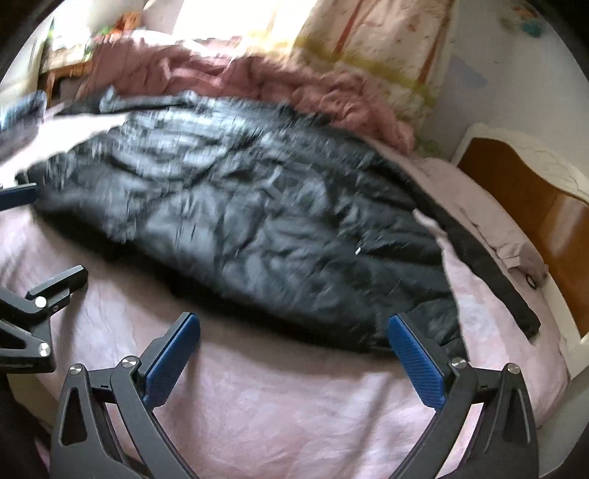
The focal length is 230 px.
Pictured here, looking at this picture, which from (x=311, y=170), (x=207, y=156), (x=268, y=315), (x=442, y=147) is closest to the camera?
(x=268, y=315)

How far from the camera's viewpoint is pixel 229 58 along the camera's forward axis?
68.9cm

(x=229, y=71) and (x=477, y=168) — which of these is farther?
(x=477, y=168)

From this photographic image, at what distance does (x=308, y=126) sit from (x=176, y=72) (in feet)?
1.834

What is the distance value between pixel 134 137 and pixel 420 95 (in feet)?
4.347

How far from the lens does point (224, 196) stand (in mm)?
205

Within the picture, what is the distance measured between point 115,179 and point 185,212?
9.8 cm

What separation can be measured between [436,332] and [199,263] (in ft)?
0.607

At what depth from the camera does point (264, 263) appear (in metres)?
0.150

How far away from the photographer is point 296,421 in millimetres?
92

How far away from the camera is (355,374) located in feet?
0.397

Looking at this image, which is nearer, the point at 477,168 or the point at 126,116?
the point at 126,116

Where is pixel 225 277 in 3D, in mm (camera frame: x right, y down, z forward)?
(-40, 17, 130)

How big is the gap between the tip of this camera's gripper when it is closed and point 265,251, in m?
0.051

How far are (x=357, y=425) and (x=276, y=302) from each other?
3.52 inches

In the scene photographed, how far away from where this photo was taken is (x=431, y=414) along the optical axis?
0.341ft

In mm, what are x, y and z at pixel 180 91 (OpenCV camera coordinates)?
(-404, -564, 594)

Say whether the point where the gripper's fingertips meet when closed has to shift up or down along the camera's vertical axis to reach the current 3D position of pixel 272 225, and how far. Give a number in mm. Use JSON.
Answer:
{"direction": "up", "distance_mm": 56}

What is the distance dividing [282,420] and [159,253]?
124mm

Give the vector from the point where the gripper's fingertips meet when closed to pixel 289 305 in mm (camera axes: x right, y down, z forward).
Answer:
(-3, -4, -2)

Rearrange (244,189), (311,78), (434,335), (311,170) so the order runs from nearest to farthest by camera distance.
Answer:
(434,335) → (244,189) → (311,170) → (311,78)

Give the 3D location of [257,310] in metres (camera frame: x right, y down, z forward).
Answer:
(-0.021, 0.035, 0.125)

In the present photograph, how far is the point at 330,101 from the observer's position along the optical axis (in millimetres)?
706

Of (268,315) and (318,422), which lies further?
(268,315)

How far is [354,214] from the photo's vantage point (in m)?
0.251

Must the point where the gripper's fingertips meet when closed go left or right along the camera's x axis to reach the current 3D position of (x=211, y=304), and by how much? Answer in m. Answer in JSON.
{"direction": "left", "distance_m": 0.051}

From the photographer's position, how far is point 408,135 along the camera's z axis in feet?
2.760
